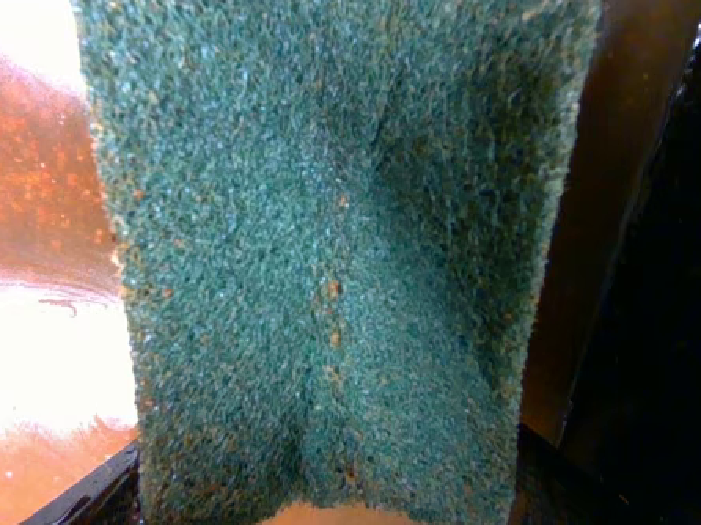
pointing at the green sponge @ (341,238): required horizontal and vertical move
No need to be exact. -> 0.00 m to the right; 0.04 m up
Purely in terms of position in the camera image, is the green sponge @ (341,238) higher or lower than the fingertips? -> higher
